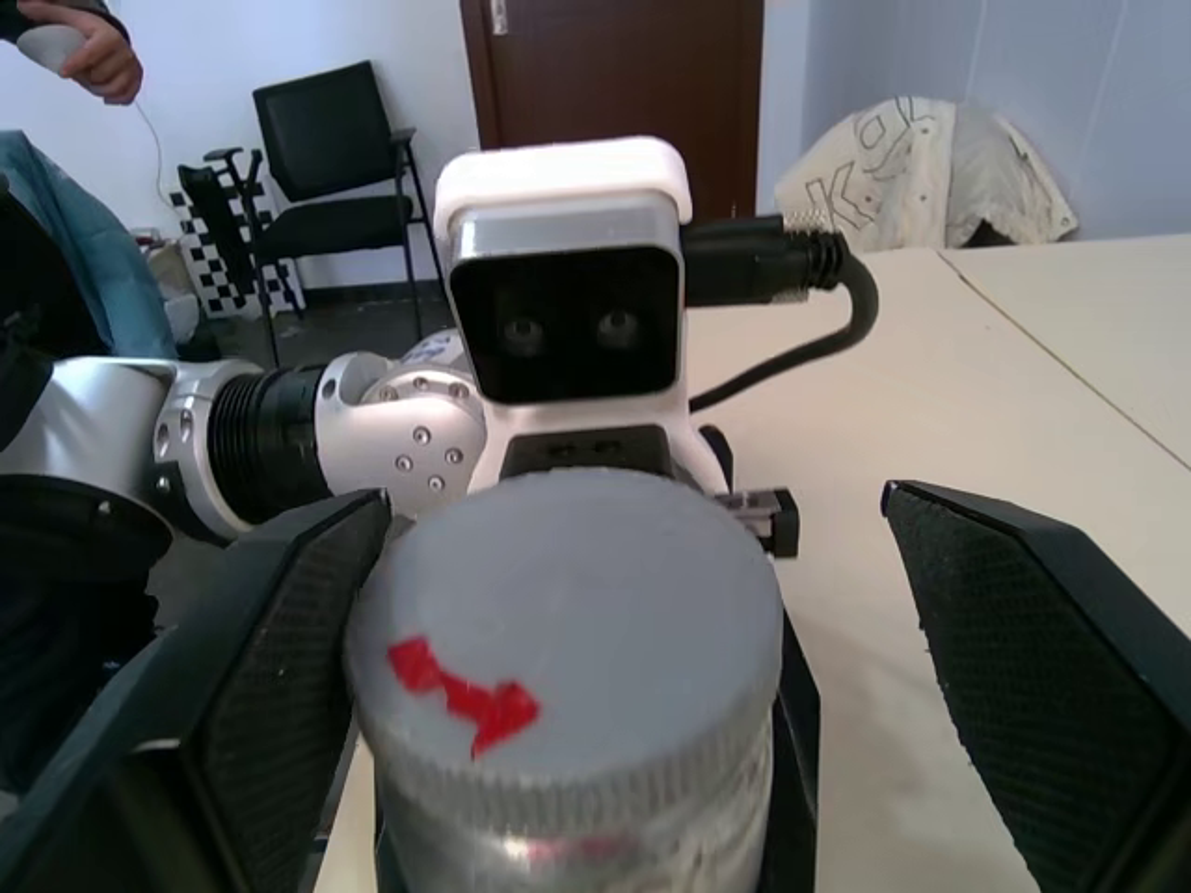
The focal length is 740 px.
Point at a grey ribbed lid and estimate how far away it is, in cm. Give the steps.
Pixel: (609, 590)
Edges: (347, 652), (778, 652)
Size in the image = 778 - 347 = 431 px
True size ~ 4.5 cm
Distance = focal length * true size / size in the image = 740 * 4.5 / 431 = 7.7 cm
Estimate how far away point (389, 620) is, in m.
0.082
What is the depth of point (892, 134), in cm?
133.7
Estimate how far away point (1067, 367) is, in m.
0.470
